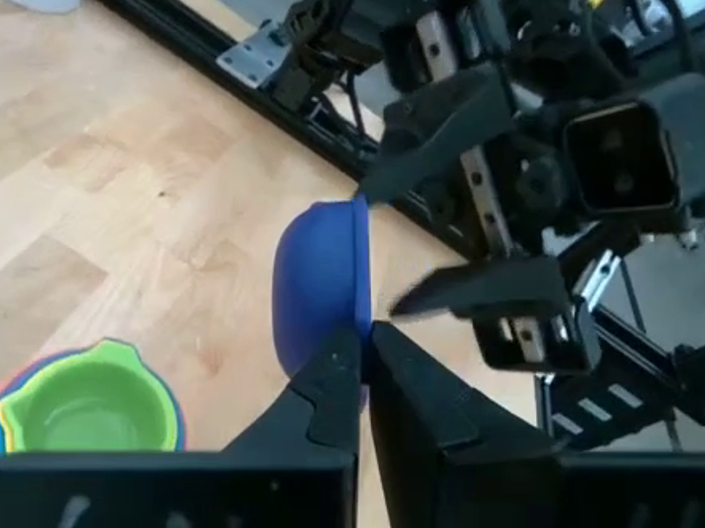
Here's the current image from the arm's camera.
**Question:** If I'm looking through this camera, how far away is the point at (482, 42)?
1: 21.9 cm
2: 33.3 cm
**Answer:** 1

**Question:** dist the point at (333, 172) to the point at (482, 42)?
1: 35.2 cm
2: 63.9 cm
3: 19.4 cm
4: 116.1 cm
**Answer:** 1

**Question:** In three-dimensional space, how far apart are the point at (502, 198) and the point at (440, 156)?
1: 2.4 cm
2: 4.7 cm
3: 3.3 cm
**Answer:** 2

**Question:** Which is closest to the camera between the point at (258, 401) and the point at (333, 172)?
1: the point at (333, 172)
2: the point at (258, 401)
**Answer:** 2

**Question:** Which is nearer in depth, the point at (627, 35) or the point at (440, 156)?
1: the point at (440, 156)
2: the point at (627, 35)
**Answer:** 1

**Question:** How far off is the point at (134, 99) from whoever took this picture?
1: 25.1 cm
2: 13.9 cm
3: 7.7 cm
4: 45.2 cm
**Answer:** 4

